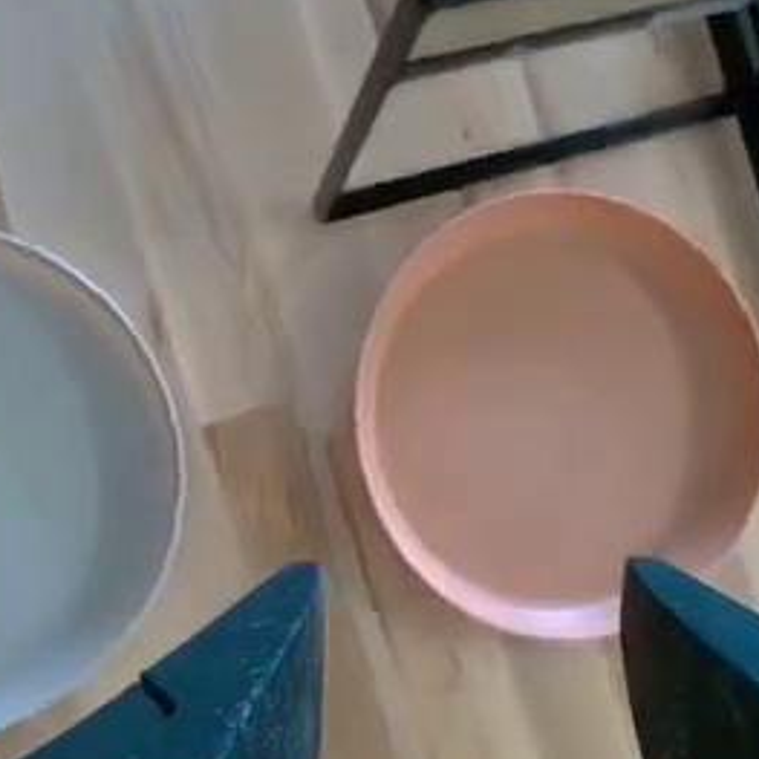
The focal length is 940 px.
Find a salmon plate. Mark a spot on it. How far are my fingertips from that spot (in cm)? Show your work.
Where the fingertips would meet: at (482, 598), depth ≈ 10.9 cm
Salmon plate: at (564, 445), depth ≈ 40.9 cm
Ahead = object depth − fingertip depth = 40.9 − 10.9 = 30.0 cm
Right of the fingertips ≈ 6.5 cm
Down from the fingertips ≈ -1.6 cm
Distance = √(ahead² + right² + down²) = √(30.0² + 6.5² + (-1.6)²) = 30.7 cm
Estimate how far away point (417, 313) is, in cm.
39.4
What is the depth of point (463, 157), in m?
0.403
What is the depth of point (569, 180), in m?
0.414
